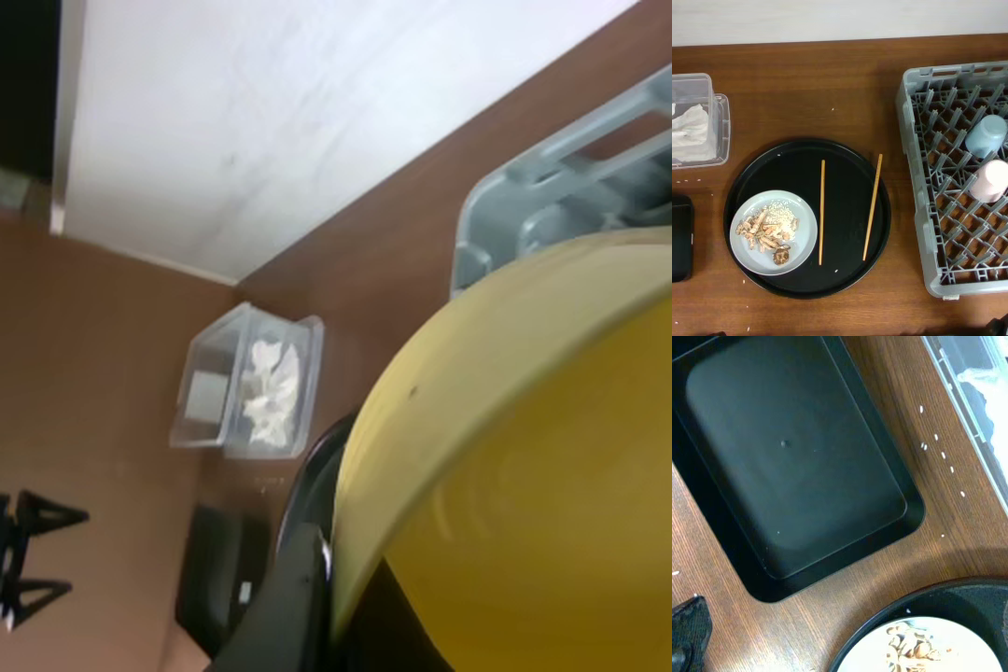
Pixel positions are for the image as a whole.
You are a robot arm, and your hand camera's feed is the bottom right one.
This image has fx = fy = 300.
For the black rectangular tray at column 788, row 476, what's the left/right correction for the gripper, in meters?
To be in line with the black rectangular tray at column 788, row 476, the fingertips should slide 0.073 m to the left.

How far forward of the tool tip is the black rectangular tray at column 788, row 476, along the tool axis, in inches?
In the pointing direction, the distance still to close between the jaws and the black rectangular tray at column 788, row 476 is 8.9 in.

